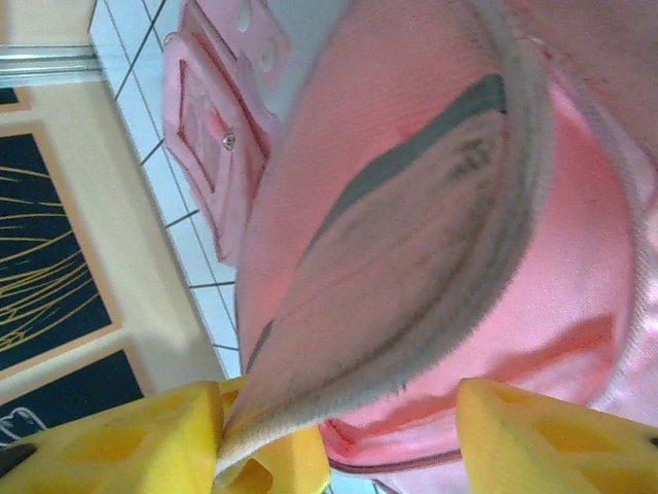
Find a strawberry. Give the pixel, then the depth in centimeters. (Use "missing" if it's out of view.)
missing

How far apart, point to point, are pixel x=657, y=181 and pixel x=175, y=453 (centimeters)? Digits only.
13.6

